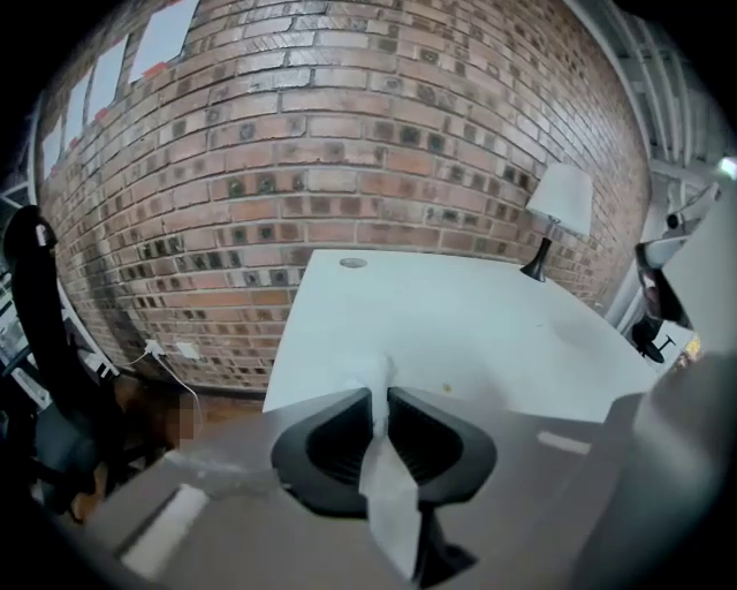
estimated 3D distance, the spot at 268,335 to the spot at 366,233 = 47 centimetres
3D dist the spot at 298,370 to the spot at 282,357 = 2 centimetres
distance camera to the spot at 510,317 = 24 centimetres
the spot at 361,221 range from camera = 41 centimetres
the spot at 456,182 depth from viewpoint = 38 centimetres
sensor-to-spot at 268,335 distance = 55 centimetres
shallower of the spot at 366,233 and the spot at 298,370 = The spot at 298,370
the spot at 510,317 ↔ the spot at 361,221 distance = 38 centimetres
